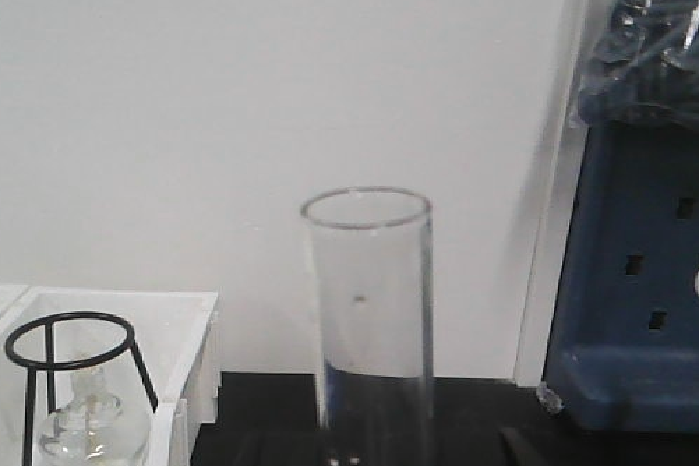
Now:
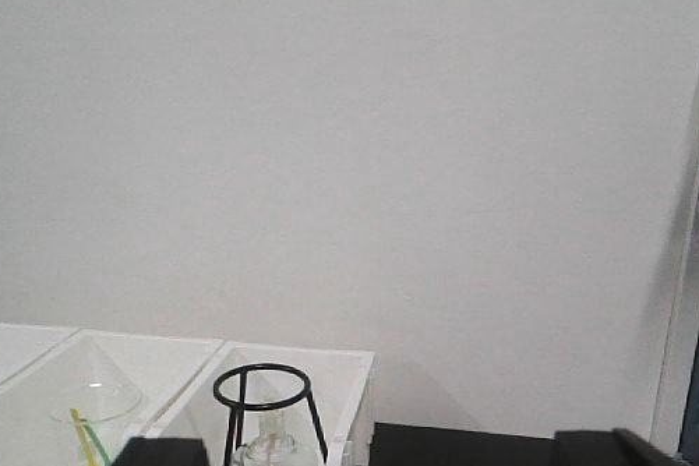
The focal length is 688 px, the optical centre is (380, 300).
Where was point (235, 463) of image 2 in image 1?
[42, 437]
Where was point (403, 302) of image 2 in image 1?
[250, 233]
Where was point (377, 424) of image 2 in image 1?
[224, 374]
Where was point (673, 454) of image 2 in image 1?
[537, 383]
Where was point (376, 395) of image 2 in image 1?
[220, 341]
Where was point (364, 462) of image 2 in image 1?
[210, 418]
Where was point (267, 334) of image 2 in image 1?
[85, 275]
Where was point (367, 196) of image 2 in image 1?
[200, 106]
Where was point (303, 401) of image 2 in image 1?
[126, 354]
